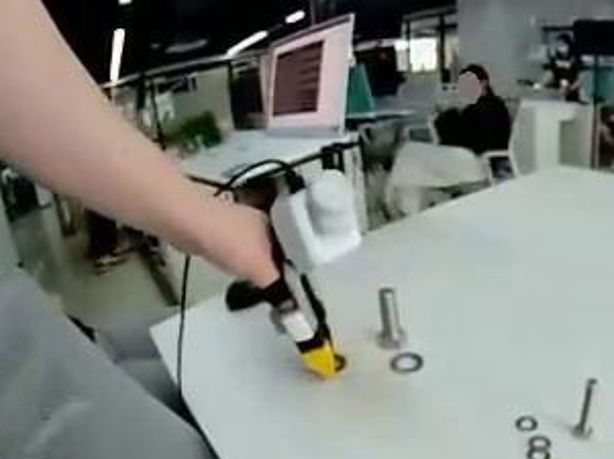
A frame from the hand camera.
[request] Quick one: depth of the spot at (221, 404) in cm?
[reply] 42.8 centimetres or so.
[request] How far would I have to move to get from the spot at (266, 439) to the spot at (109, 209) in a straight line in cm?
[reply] Around 24.2 centimetres.
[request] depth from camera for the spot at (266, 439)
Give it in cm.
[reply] Somewhere near 36.6 centimetres.
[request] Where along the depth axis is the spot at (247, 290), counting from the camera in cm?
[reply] I'd say 64.6 centimetres.
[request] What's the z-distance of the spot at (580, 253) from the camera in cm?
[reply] Its depth is about 57.6 centimetres.
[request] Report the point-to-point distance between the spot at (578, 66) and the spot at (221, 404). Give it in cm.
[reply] Looks like 476.1 centimetres.
